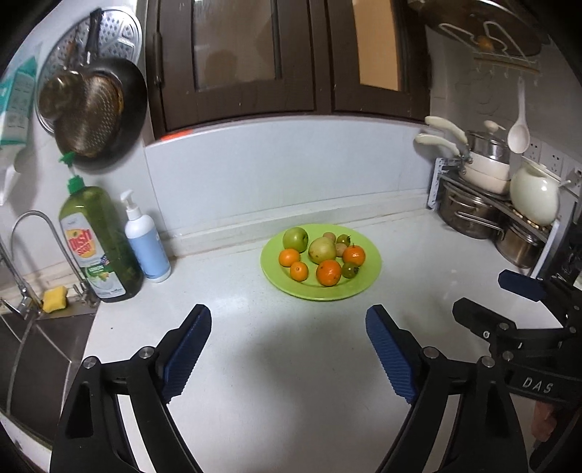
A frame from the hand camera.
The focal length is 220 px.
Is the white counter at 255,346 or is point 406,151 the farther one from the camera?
Point 406,151 is the more distant one.
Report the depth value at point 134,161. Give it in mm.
The depth is 337mm.
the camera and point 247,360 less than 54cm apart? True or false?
True
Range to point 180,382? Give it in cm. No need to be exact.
About 7cm from the camera.
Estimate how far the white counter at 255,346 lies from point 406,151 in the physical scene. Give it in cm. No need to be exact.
I get 57cm.
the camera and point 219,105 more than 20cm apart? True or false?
True
